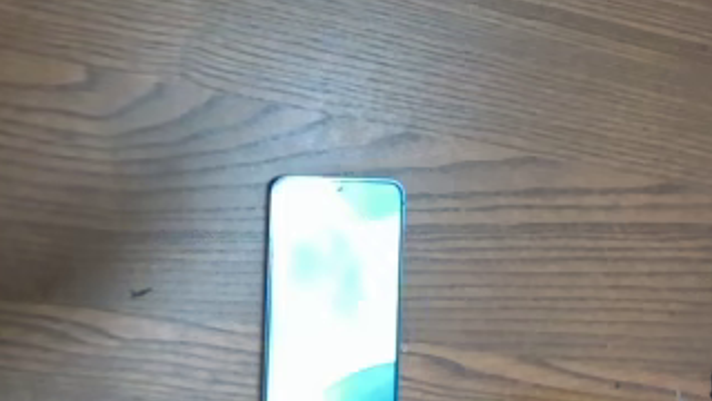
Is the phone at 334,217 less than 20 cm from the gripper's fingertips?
Nope

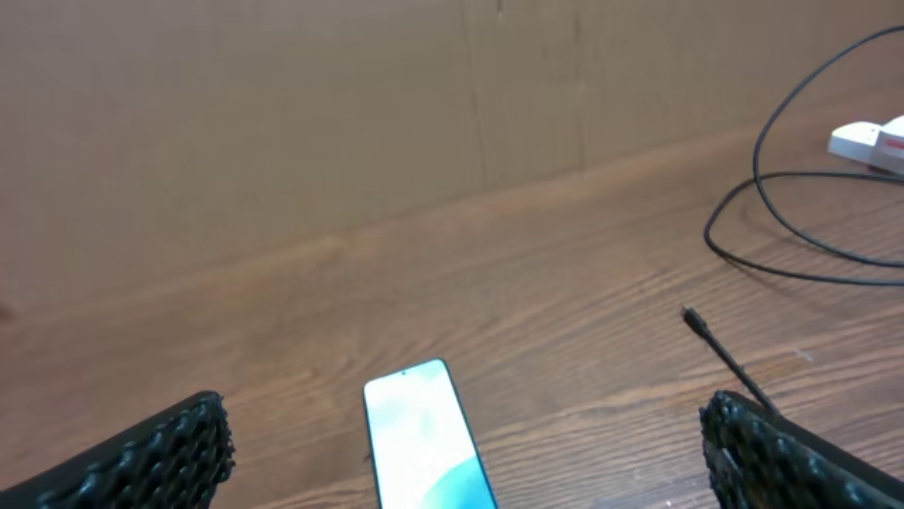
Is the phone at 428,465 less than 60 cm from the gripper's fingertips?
Yep

